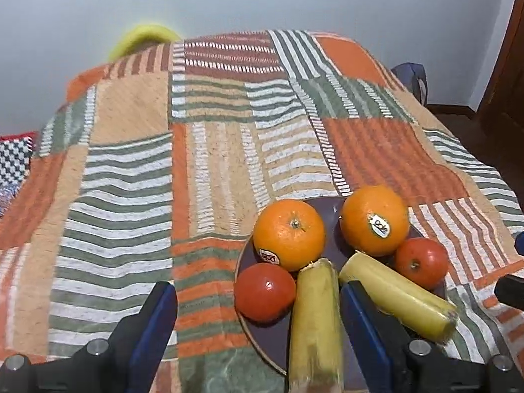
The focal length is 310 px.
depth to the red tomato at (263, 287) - 8.6 in
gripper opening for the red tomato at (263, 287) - 1.8 in
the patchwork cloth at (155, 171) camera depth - 14.3 in
